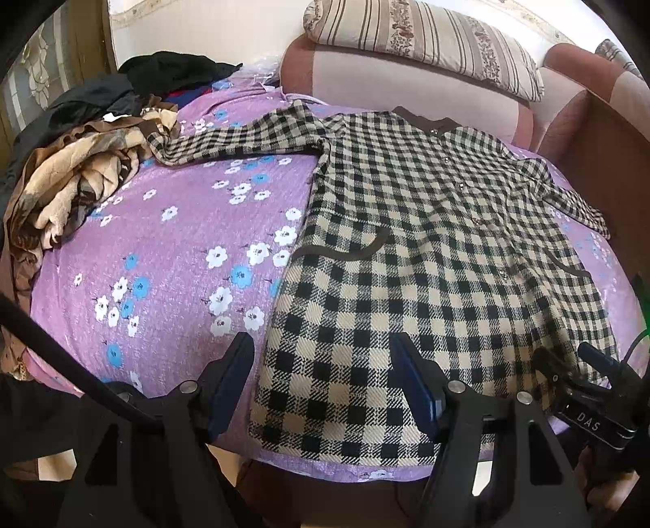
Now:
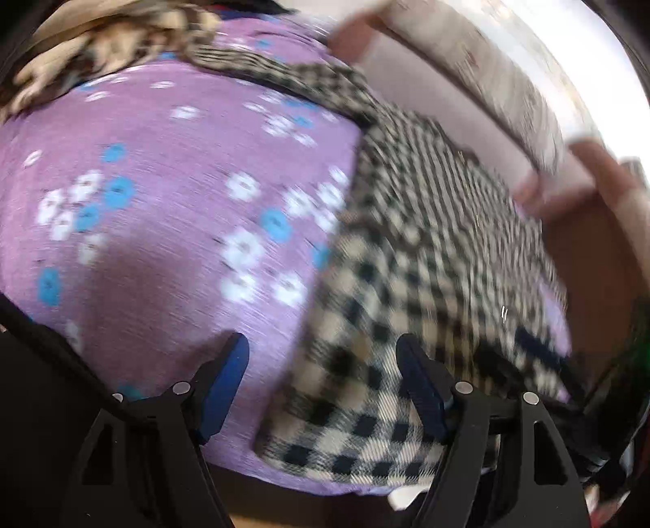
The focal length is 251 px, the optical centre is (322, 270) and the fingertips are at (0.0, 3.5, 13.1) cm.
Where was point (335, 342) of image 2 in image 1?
[281, 349]
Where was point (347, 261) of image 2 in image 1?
[288, 287]
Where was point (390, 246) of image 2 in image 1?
[332, 261]
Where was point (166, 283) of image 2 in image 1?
[179, 335]
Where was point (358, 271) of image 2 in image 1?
[295, 292]
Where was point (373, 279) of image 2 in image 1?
[312, 294]
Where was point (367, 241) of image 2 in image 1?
[303, 266]
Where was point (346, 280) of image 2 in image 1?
[286, 302]
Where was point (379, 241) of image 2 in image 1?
[316, 262]
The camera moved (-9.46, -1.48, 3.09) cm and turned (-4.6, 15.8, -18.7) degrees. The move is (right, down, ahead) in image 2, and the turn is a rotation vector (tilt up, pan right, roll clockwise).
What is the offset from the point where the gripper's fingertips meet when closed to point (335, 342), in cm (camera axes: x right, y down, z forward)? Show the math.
In image 1: (281, 349)
Lens distortion: small
With the camera's turn undone = (281, 349) rotated by (4.6, -15.8, 18.7) degrees = (185, 304)
Parallax in x = 185 - 335 = -150 px
Pixels from centre = 185 - 322 = -137 px
Depth = (focal length · move right - pixels from centre · move ahead) / parallax = (251 · (-9.46) - (-137) · 3.09) / (-150) = (-2374.46 - (-423.33)) / (-150) = -1951.13 / (-150) = 13.0 cm
Right of the camera = (x - centre x) · depth / focal length = (335 - 322) · 13.0 / 251 = 0.7 cm
Down from the camera = (y - centre y) · depth / focal length = (342 - 270) · 13.0 / 251 = 3.7 cm
Offset = (right, down, depth) - fingertips = (0.7, 3.7, 13.0) - (0.0, 3.5, 13.1) = (0.7, 0.2, -0.1) cm
Between the fingers? yes
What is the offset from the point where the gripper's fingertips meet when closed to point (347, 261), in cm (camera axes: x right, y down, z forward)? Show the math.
In image 1: (288, 287)
Lens distortion: small
With the camera's turn undone = (288, 287) rotated by (4.6, -15.8, 18.7) degrees = (213, 243)
Parallax in x = 213 - 347 = -134 px
Pixels from centre = 213 - 322 = -109 px
Depth = (focal length · move right - pixels from centre · move ahead) / parallax = (251 · (-9.46) - (-109) · 3.09) / (-134) = (-2374.46 - (-336.81)) / (-134) = -2037.65 / (-134) = 15.2 cm
Right of the camera = (x - centre x) · depth / focal length = (347 - 322) · 15.2 / 251 = 1.5 cm
Down from the camera = (y - centre y) · depth / focal length = (261 - 270) · 15.2 / 251 = -0.5 cm
Offset = (right, down, depth) - fingertips = (1.5, -0.5, 15.2) - (0.0, 3.5, 13.1) = (1.5, -4.0, 2.1) cm
Between the fingers? no
